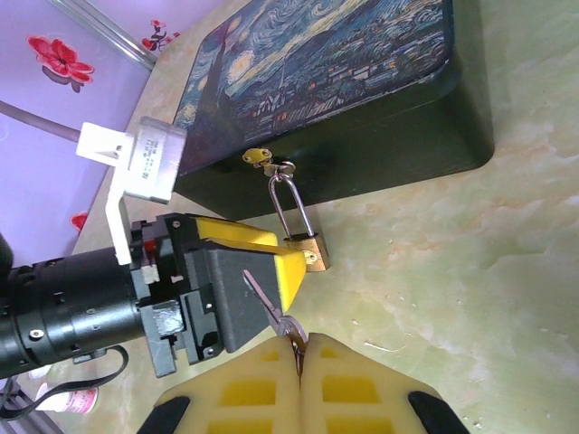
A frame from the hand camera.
How far is the spot at pixel <340, 289> from the spot at pixel <155, 126>, in cm? Roughly is fine. Just the number.
15
Need depth of the spot at pixel <340, 289> from the camera. Give it in cm. Roughly is fine. Just the number.
24
How much deeper does the spot at pixel <225, 55> sit in the image than the spot at pixel <448, 306>, in cm? Roughly is fine. Just the number.
12
Give the depth of the spot at pixel <229, 127> relative to the camera. Give it in cm. Roughly is fine. Just the number.
25
Distance from camera to the spot at pixel <188, 268>: does it exceed 30 cm?
no
How far does the camera sit from the spot at pixel <156, 110>, in cm? Roughly is fine. Just the number.
64
Tell me how far into the scene the spot at pixel <155, 126> sits, measured from the camera. Give it in cm. Roughly is fine. Just the number.
18
